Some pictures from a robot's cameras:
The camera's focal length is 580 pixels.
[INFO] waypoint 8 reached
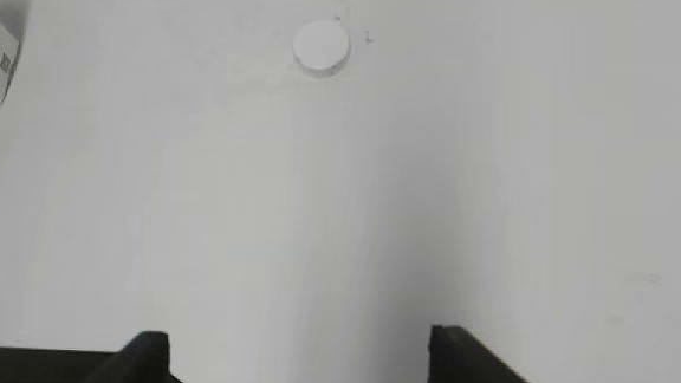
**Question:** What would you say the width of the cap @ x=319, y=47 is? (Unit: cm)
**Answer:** 4 cm

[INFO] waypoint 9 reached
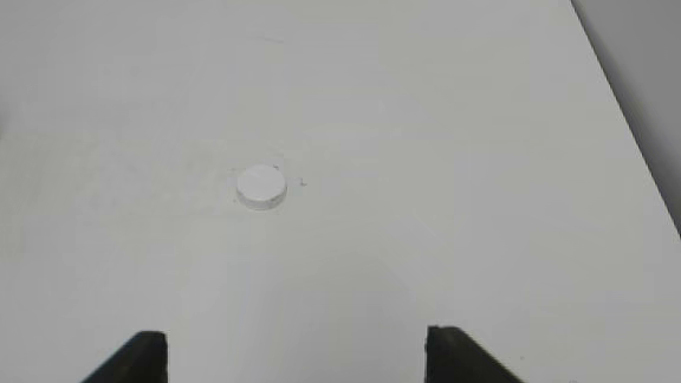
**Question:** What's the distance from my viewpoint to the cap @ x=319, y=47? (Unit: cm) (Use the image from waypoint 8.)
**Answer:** 41 cm

